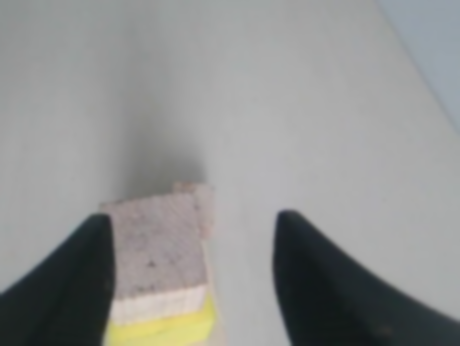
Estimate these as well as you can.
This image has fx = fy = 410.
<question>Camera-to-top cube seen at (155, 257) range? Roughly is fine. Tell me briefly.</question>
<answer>About 20 centimeters from the camera.</answer>
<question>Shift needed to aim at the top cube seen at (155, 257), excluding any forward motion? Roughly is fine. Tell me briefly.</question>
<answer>About 2 centimeters to the left and 5 centimeters down.</answer>
